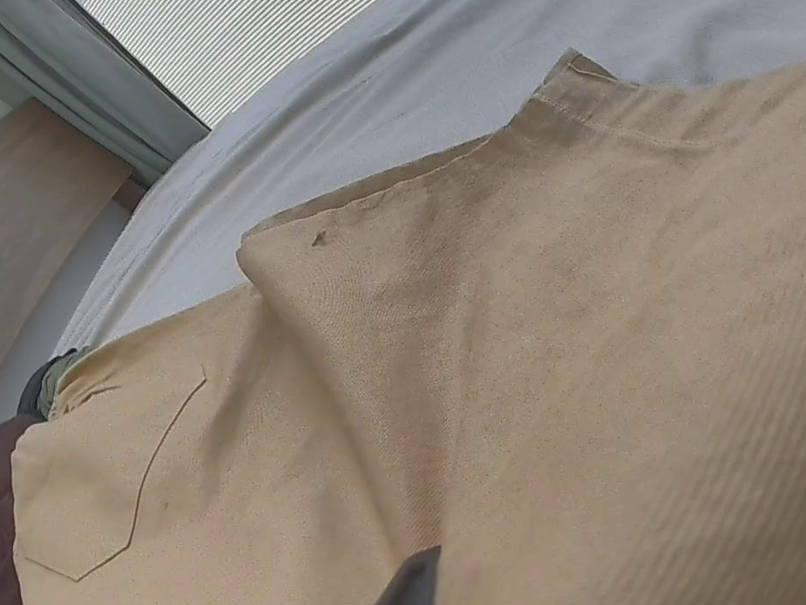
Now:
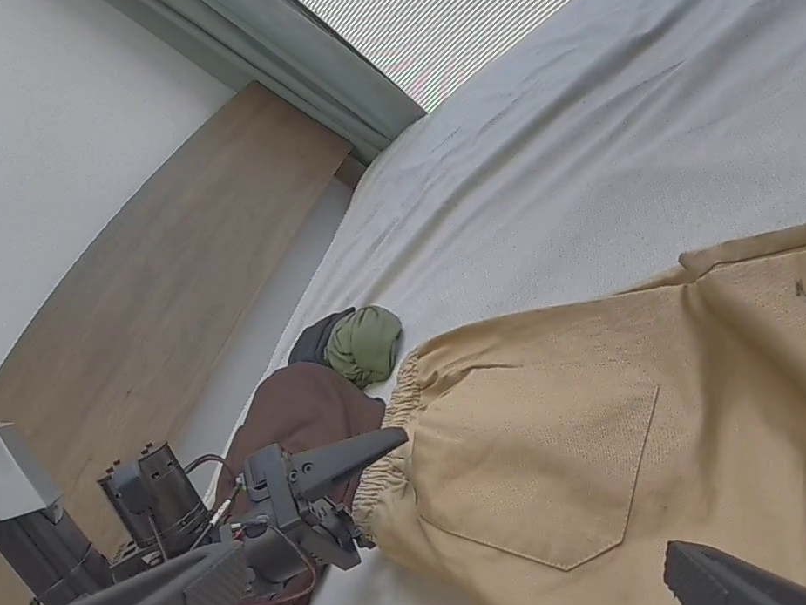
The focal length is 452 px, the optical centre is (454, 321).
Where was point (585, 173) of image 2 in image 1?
[284, 180]
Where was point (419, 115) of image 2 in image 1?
[203, 135]
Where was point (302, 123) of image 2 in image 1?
[80, 143]
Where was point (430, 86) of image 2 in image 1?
[221, 107]
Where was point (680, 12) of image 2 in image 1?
[426, 12]
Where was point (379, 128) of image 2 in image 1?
[162, 151]
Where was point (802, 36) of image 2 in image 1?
[522, 11]
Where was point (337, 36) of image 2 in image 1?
[121, 49]
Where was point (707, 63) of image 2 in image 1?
[423, 52]
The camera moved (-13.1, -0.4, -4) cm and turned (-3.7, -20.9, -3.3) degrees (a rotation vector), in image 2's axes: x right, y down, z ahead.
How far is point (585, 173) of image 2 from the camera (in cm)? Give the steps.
Same point in image 1: (284, 180)
Lens distortion: too large to triangulate
Depth by eye ≈ 43.1 cm
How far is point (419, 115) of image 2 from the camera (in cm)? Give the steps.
Same point in image 1: (203, 135)
Lens distortion: too large to triangulate
Depth by eye ≈ 130.6 cm
